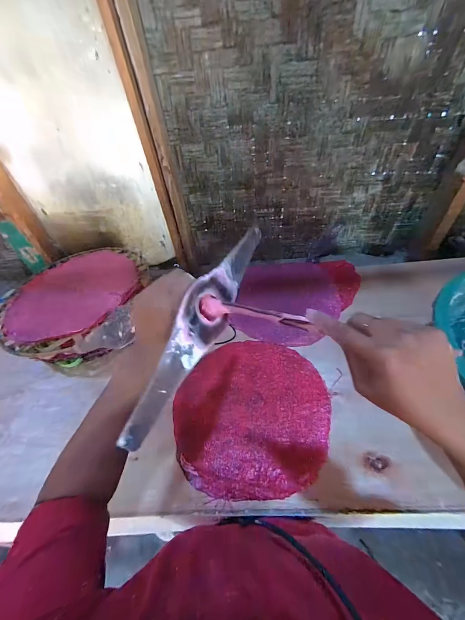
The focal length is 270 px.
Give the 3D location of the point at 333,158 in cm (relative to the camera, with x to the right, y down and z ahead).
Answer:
(30.7, -46.0, 82.9)

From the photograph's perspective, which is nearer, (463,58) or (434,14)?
(434,14)

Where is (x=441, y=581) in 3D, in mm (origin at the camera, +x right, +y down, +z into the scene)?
(380, 492, 496)

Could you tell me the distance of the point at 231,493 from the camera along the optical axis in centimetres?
50.5

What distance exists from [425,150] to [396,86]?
21.5cm

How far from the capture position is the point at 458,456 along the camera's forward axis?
24.7 centimetres

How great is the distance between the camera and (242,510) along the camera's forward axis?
0.488 metres

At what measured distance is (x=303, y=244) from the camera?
1.066 m

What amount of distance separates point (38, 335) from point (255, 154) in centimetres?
77.9

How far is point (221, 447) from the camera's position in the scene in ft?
1.823

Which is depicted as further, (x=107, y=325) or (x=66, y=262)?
(x=66, y=262)

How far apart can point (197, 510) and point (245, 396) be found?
0.751 feet

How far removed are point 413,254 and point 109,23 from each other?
1.110 meters

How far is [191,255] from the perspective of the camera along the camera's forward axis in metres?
1.023

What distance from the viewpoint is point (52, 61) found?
25.65 inches

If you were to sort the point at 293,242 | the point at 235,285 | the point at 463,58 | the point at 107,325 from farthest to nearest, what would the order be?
the point at 293,242 → the point at 463,58 → the point at 107,325 → the point at 235,285

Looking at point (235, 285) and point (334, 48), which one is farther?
point (334, 48)

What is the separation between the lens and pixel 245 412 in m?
0.599

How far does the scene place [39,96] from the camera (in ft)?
2.334

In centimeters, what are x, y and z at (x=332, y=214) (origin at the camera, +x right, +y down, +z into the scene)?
(35.4, -33.8, 96.5)

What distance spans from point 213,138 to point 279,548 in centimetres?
90.7

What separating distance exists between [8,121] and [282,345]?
0.956 metres

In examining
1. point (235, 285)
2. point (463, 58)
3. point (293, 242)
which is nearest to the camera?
point (235, 285)
